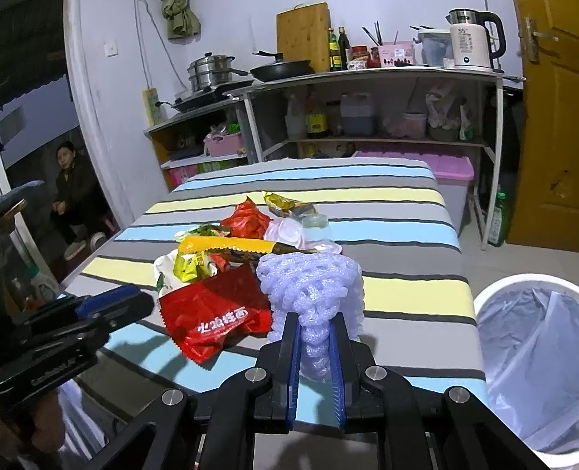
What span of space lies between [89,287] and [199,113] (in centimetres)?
108.0

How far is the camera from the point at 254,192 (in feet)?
1.611

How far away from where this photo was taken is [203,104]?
3.919 feet

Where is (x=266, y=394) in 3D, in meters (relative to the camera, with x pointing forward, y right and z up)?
(0.069, -0.008, -0.046)

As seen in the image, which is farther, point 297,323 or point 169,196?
point 169,196

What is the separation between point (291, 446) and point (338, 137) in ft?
4.342

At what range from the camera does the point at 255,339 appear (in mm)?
214

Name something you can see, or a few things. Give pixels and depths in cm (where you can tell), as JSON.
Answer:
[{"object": "kettle", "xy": [471, 42]}, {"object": "white bin", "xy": [546, 363]}, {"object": "lilac foam net sleeve", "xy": [311, 292]}, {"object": "wrapper", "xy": [216, 315], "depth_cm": 19.9}, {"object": "steel rack", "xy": [375, 104], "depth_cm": 120.3}]

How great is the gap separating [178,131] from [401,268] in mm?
1595

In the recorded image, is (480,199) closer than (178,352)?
No

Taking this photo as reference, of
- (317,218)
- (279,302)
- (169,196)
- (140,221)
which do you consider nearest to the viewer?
(279,302)

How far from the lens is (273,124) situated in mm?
1295

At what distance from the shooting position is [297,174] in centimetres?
52.3

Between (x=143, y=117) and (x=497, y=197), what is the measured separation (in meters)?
1.821

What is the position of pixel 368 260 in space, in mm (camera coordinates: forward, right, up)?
(270, 81, -26)

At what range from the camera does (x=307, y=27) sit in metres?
1.096

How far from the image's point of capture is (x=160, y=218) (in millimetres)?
502

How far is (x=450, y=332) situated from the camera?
0.174 metres
